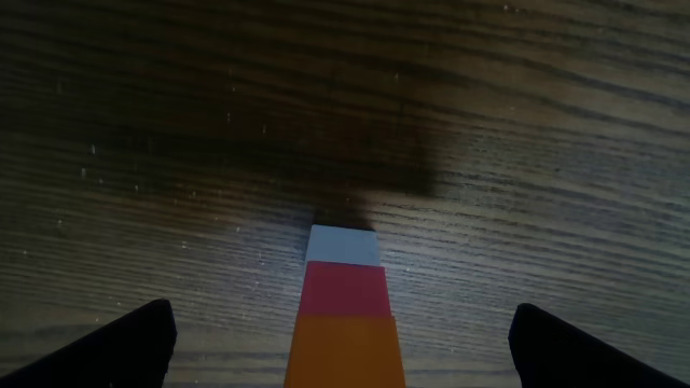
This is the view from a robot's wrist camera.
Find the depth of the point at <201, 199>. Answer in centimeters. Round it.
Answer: 14 cm.
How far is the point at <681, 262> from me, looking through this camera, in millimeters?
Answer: 142 mm.
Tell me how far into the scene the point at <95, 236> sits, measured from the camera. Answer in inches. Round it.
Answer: 6 in.
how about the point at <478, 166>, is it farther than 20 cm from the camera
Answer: No.
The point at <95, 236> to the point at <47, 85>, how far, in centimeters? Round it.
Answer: 6 cm.
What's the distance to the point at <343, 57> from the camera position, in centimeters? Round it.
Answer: 12 cm.
